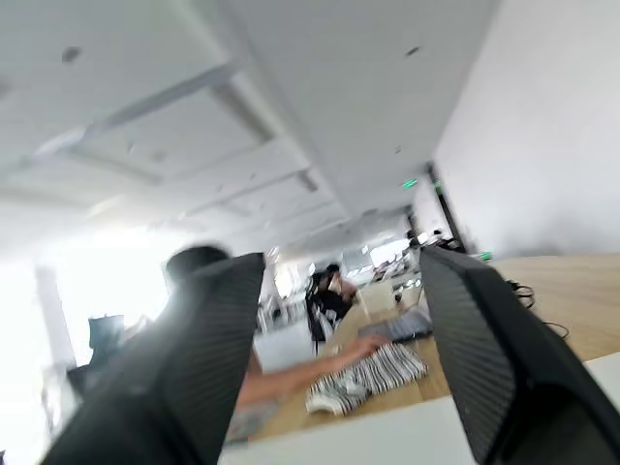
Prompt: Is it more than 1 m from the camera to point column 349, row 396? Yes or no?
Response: No.

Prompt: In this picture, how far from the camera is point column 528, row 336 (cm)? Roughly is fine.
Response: 5 cm.

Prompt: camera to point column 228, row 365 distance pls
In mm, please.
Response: 74 mm.

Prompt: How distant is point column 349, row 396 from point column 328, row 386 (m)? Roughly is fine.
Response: 0.06 m.

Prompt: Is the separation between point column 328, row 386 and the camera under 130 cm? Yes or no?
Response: Yes.

